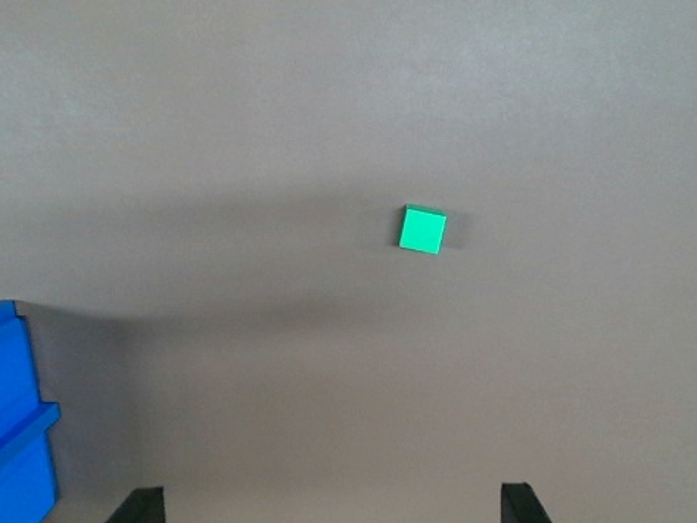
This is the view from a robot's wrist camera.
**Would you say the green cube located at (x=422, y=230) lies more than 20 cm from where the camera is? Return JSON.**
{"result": true}

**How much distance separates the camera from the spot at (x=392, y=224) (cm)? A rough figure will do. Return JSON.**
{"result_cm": 54}

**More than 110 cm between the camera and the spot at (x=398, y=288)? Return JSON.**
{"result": false}

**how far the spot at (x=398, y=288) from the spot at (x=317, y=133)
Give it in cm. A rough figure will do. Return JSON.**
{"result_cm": 16}

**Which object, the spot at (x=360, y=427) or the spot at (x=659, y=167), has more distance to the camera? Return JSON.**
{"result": "spot at (x=360, y=427)"}

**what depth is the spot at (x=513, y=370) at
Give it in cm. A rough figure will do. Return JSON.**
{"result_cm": 57}

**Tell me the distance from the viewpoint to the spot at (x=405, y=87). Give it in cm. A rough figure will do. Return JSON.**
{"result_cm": 51}

